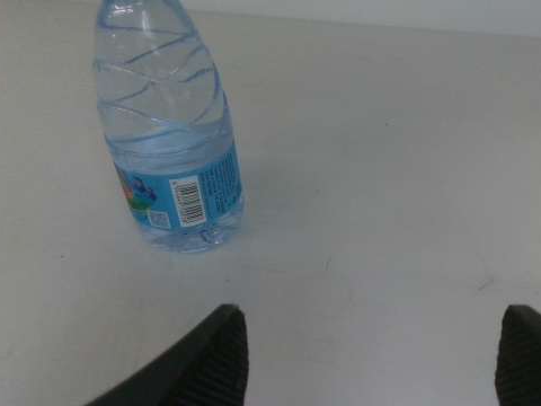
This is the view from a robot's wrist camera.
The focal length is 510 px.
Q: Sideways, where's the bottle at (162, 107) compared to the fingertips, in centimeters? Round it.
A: Left: 9 centimeters.
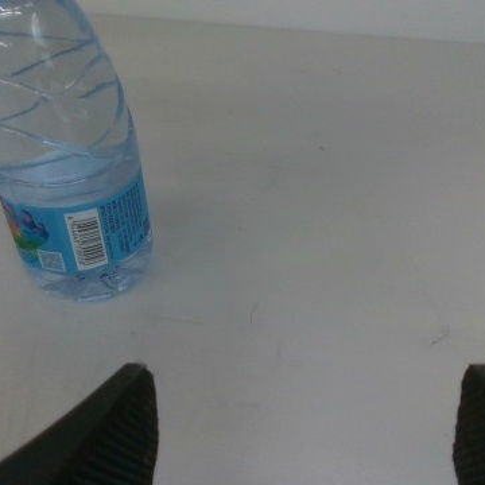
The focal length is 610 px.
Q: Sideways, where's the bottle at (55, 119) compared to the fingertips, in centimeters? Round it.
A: Left: 9 centimeters.
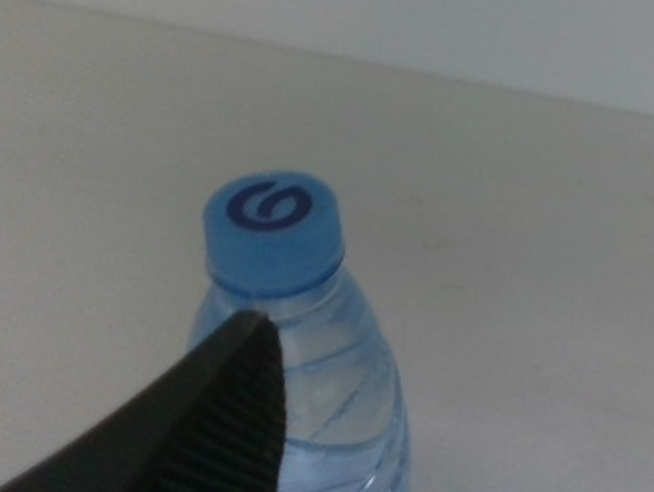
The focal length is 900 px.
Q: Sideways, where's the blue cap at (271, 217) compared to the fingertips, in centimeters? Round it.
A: Left: 5 centimeters.
